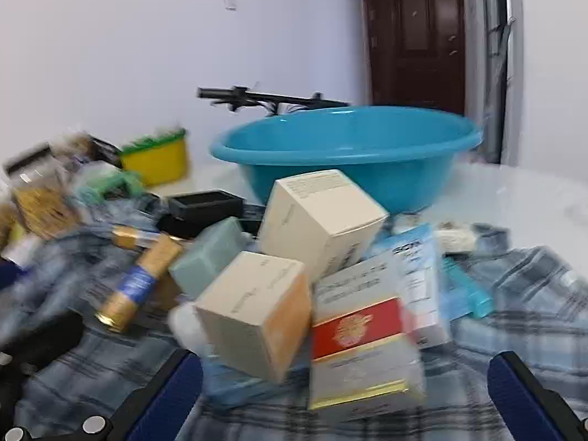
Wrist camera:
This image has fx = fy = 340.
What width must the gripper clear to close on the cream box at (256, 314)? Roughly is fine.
~6 centimetres

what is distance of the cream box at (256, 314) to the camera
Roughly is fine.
~15 centimetres

